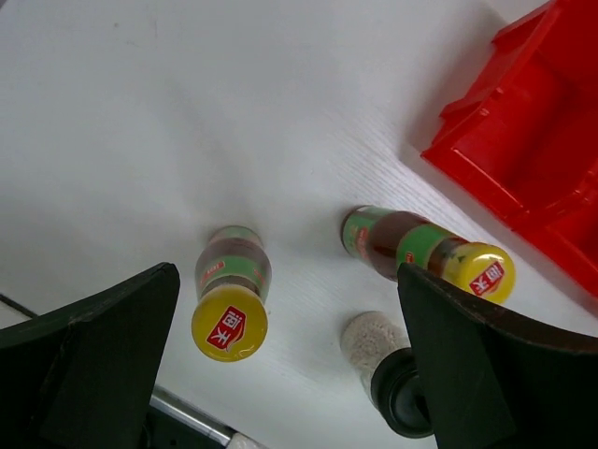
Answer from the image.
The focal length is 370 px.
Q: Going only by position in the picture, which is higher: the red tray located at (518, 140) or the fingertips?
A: The red tray located at (518, 140) is higher in the picture.
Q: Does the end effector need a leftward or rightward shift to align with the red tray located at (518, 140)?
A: I'm going with right.
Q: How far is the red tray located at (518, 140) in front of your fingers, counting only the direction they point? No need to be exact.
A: The red tray located at (518, 140): 9 in.
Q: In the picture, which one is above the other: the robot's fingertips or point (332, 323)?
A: The robot's fingertips appear above point (332, 323) in the picture.
